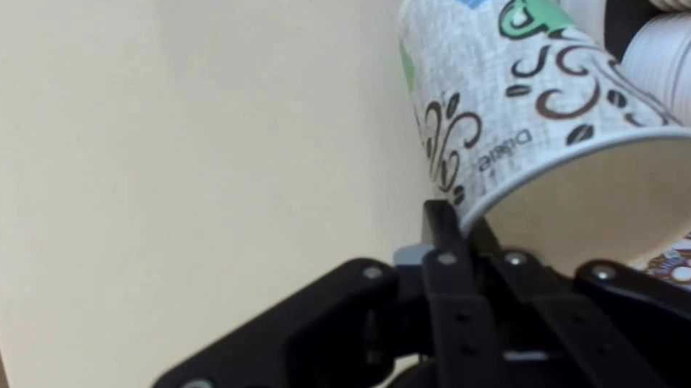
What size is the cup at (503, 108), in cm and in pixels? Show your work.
Real size ≈ 12.6 cm
Edges: (399, 16), (662, 249)
Size in the image = √((662 − 399)² + (249 − 16)²) = 351 px
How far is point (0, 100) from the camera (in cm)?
23.9
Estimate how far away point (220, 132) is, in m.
0.280
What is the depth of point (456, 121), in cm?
16.1
